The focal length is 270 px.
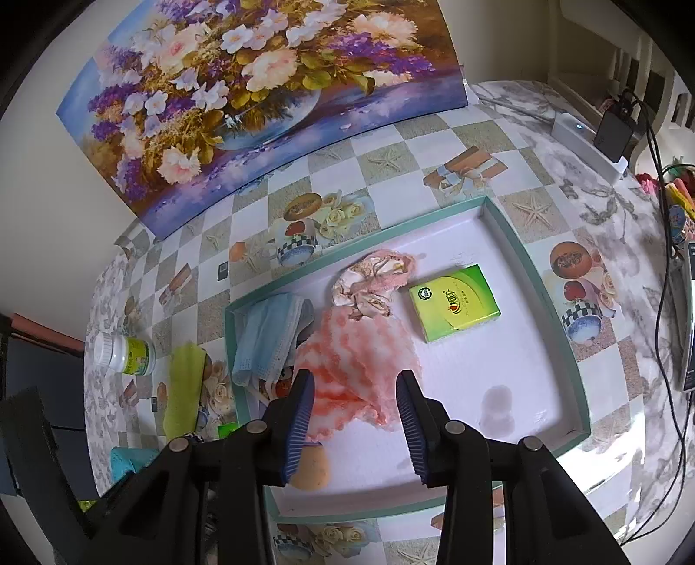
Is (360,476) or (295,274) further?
(295,274)

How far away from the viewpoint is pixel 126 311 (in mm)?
415

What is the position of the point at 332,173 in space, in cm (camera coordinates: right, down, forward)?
(-2.6, -17.0, 31.3)

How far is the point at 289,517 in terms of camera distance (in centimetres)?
19.0

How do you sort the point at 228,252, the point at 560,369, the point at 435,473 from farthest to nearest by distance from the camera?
the point at 228,252 → the point at 560,369 → the point at 435,473

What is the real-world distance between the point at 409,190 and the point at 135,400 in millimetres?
540

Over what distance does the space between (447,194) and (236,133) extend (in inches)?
11.72

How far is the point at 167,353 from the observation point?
331 mm

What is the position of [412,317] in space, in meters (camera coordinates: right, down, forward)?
(0.053, 0.010, 0.231)

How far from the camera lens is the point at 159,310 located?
36.4 cm

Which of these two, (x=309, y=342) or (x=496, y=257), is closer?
(x=309, y=342)

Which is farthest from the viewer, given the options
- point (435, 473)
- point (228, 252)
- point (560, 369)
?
point (228, 252)

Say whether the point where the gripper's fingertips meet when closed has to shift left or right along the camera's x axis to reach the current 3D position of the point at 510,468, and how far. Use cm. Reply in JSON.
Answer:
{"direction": "right", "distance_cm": 4.6}

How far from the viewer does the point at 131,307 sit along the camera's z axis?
40.8cm

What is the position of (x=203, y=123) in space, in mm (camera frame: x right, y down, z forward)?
(-212, -261, 271)

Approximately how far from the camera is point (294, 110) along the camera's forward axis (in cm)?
28.4

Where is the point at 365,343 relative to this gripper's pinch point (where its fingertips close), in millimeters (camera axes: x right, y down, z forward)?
(7, -11, 46)

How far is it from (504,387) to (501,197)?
0.628 feet

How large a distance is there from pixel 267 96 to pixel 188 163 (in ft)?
0.538

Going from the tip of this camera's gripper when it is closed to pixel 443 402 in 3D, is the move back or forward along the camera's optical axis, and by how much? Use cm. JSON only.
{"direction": "forward", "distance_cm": 7.2}

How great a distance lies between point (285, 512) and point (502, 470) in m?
0.242

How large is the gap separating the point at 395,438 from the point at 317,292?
0.158 m

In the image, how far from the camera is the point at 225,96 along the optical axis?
24.6 cm

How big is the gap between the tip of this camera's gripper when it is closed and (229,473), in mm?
82

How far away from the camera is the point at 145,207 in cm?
35.3

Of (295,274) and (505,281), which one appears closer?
(505,281)

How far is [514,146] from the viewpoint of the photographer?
0.797 feet
